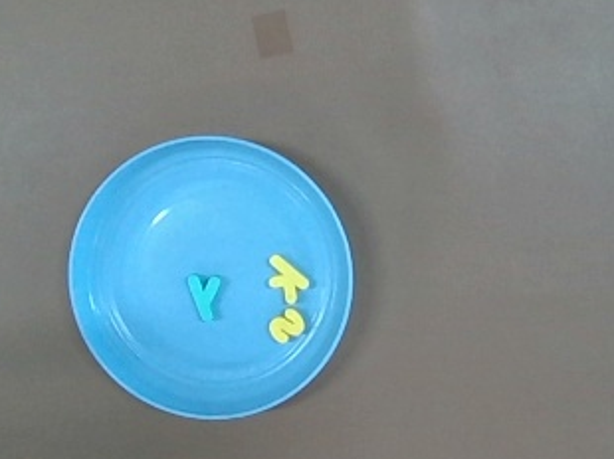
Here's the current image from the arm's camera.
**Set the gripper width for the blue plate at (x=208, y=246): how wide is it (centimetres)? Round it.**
About 20 centimetres.

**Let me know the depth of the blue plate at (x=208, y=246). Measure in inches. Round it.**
About 22 inches.

